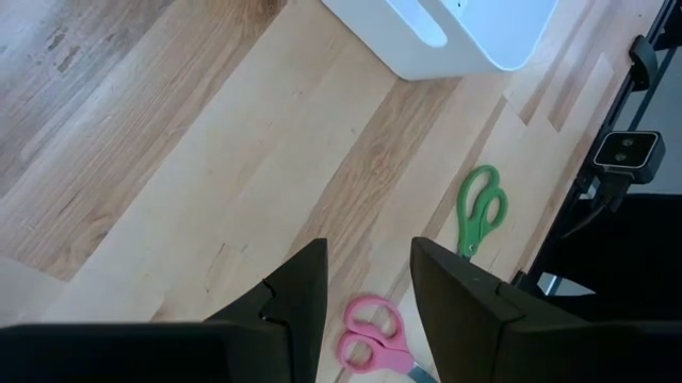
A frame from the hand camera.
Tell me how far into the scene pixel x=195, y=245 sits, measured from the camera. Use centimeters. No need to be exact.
20
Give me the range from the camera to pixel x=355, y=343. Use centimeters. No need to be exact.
26
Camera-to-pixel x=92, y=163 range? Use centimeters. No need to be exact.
17
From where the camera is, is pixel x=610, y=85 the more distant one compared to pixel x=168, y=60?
Yes.
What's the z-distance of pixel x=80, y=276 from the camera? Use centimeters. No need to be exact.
17
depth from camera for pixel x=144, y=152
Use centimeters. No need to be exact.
18
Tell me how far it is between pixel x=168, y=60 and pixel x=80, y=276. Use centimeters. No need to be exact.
12
